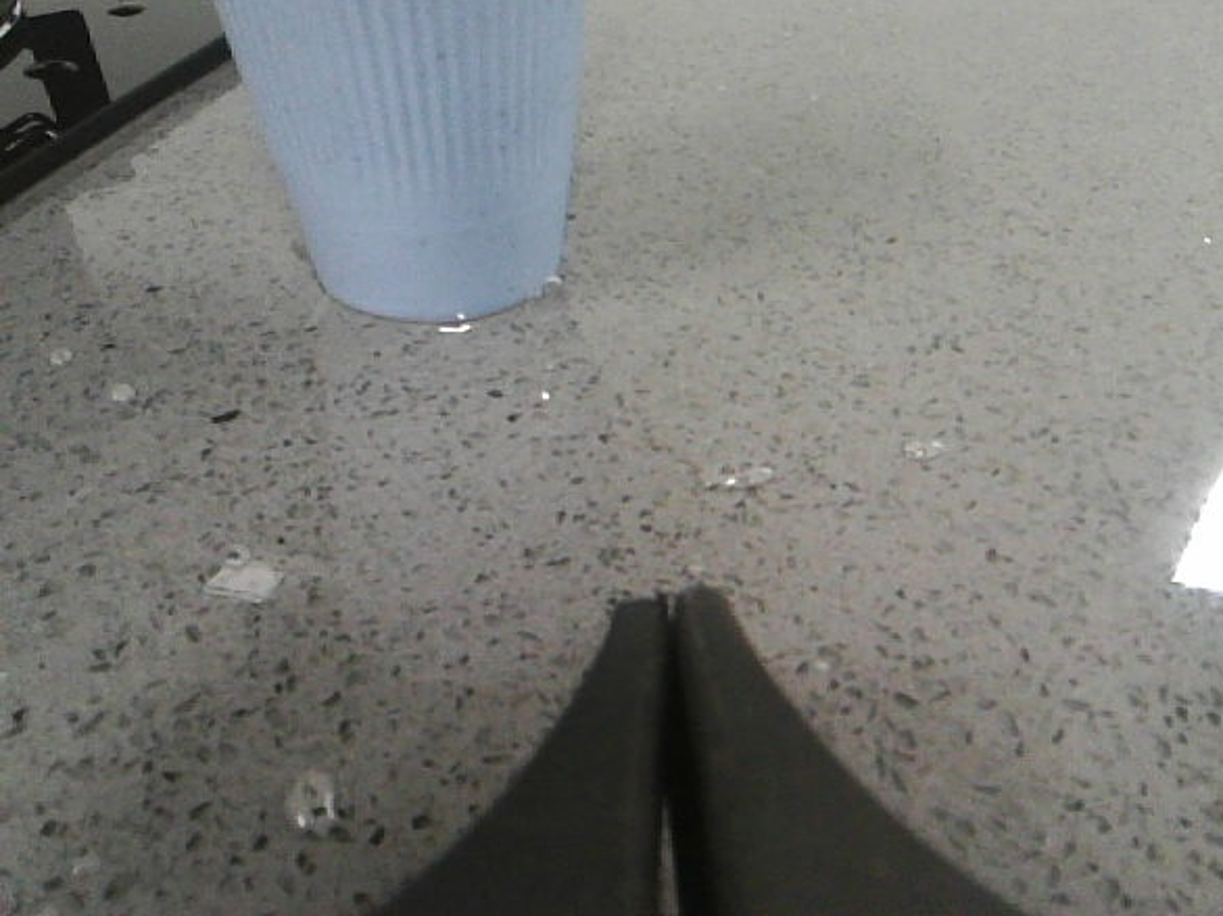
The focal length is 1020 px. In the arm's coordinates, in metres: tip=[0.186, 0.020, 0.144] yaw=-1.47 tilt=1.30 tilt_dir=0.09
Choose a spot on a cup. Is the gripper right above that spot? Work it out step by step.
Cup: at (397, 103)
Where the gripper would land: (681, 824)
Gap right in the picture: about -0.048 m
Gap up in the picture: about 0.105 m
Picture right, in the arm's axes = (cos(yaw), sin(yaw)) = (cos(-1.47), sin(-1.47)) = (0.101, -0.995)
Picture up, in the arm's axes = (-sin(yaw), cos(yaw)) = (0.995, 0.101)
Move = gap right * picture right + gap up * picture up = -0.048 * (0.101, -0.995) + 0.105 * (0.995, 0.101) = (0.100, 0.058) m
New position = tip + move = (0.186, 0.020) + (0.100, 0.058) = (0.286, 0.078) m
Distance to move = sqrt(0.100^2 + 0.058^2) = 0.116 m
Lined up (within 0.02 m)? 0.116 >= 0.02, so no
